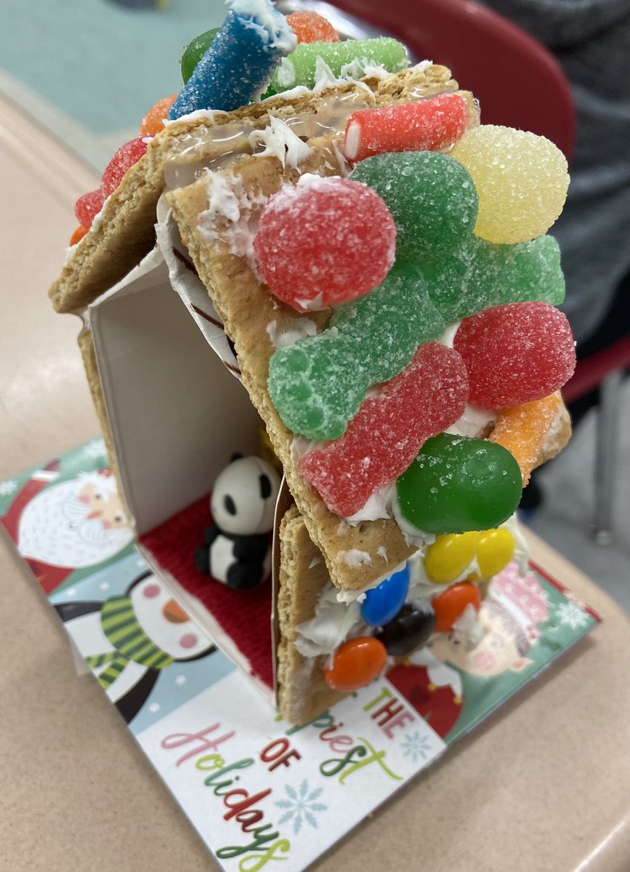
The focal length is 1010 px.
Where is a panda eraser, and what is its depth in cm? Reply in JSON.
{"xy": [240, 523], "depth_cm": 22.5}
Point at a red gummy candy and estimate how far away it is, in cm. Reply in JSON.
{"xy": [390, 429], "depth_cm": 15.6}
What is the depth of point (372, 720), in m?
0.214
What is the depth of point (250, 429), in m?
0.243
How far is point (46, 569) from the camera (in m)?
0.231
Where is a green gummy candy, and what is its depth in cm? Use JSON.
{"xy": [352, 356], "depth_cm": 15.3}
